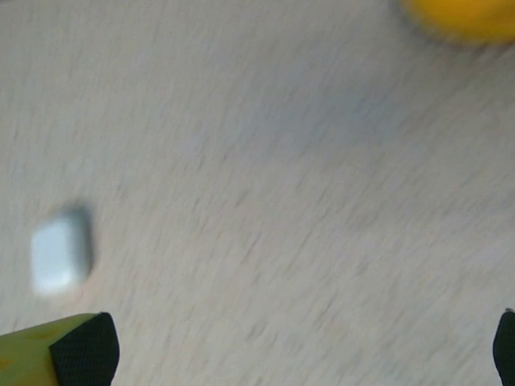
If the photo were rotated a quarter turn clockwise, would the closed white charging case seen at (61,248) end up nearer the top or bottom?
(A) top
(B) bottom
(A) top

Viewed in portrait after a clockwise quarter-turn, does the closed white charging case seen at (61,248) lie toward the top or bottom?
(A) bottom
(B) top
(B) top

